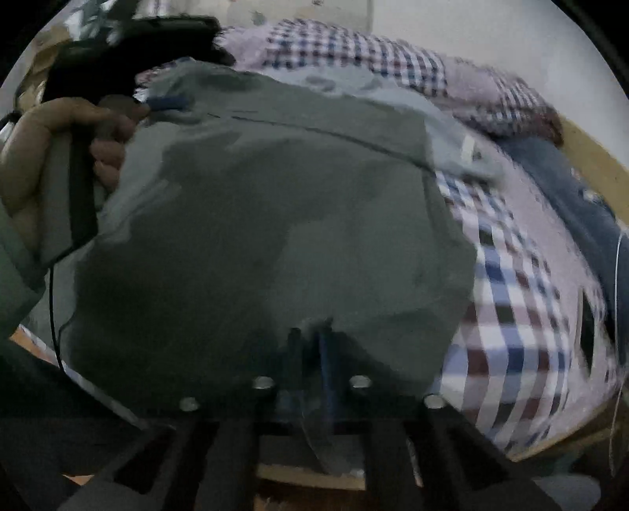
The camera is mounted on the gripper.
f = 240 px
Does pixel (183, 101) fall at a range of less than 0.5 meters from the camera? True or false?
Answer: True
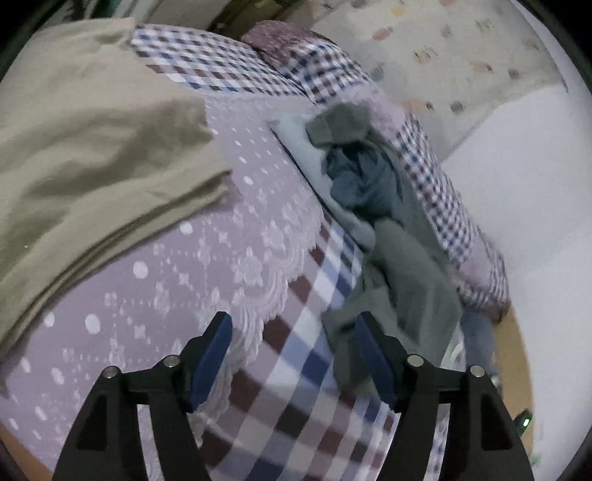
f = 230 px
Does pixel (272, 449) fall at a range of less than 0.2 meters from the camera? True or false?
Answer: True
